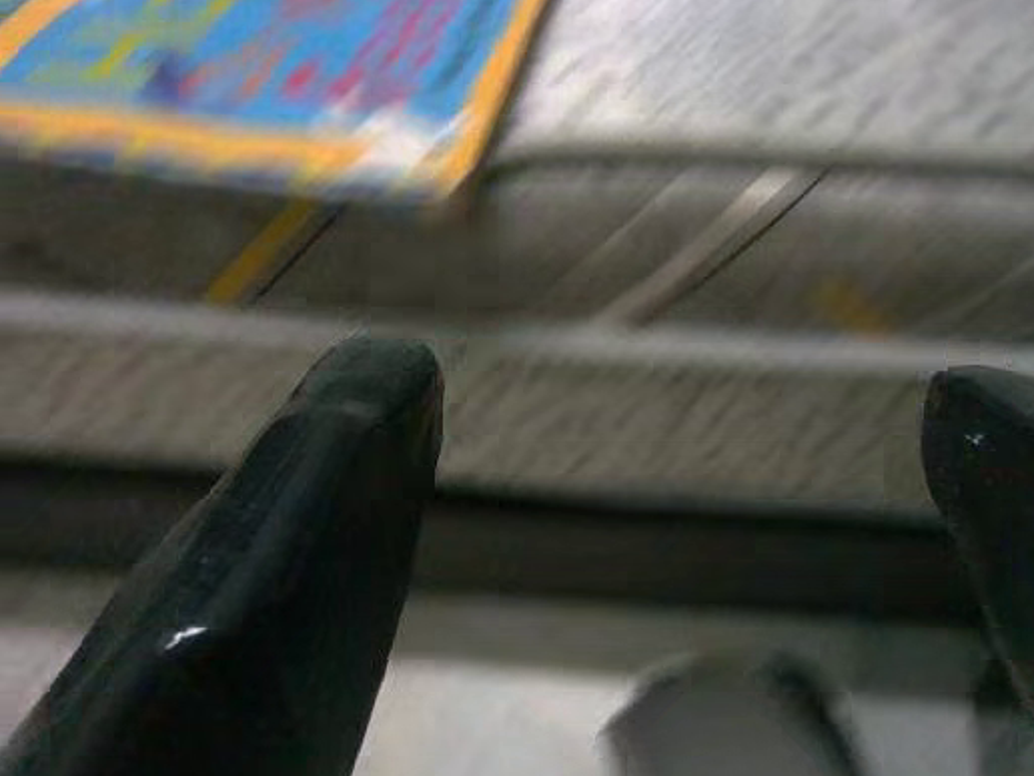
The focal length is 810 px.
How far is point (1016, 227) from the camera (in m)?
0.259
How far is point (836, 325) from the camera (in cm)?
28.2
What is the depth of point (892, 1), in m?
0.308
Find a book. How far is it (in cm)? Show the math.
Pixel: (267, 47)
Edges: (13, 12), (519, 69)
Size in pixels = sqrt((519 - 13)^2 + (69 - 12)^2) = 509 px
Real size ≈ 18.3 cm
Distance from the camera = focal length * real size / size in pixels = 810 * 18.3 / 509 = 29.1 cm
